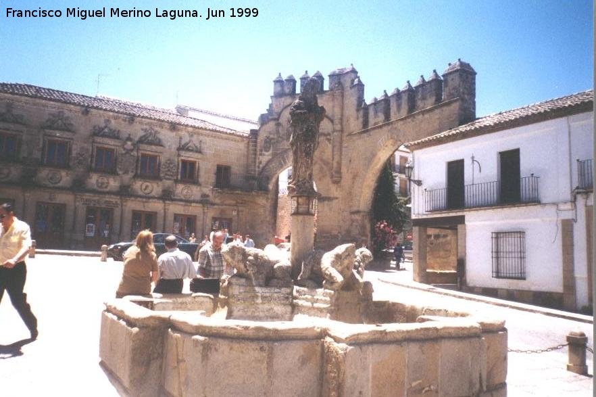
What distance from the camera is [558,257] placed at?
13062 millimetres

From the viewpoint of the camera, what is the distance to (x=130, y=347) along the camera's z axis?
340cm

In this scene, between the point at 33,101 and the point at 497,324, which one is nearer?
the point at 497,324

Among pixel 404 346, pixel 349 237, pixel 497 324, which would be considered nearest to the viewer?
pixel 404 346

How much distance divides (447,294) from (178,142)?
1606 centimetres

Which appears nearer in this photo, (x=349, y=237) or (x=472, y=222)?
(x=472, y=222)

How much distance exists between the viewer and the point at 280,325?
3.05 m

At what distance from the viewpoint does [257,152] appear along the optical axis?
85.6 feet

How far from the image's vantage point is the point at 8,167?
793 inches

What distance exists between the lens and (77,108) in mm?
21797

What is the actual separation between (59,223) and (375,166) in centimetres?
1544

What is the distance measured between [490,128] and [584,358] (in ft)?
35.8

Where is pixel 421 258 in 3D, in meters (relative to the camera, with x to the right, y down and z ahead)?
(4.73, 2.30, 17.33)

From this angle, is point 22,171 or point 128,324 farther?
point 22,171

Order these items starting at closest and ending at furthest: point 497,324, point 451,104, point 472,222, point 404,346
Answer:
point 404,346 < point 497,324 < point 472,222 < point 451,104

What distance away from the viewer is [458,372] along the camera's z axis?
3354 millimetres

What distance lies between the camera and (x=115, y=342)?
3816 mm

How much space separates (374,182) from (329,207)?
110 inches

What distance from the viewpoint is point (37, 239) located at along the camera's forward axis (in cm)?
2033

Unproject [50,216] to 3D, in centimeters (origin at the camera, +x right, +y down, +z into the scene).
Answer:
(-1138, 81, 2078)

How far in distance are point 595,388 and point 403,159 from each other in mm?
40664

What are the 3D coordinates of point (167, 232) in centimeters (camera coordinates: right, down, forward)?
(-636, 168, 2209)

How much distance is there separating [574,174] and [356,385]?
12551 mm
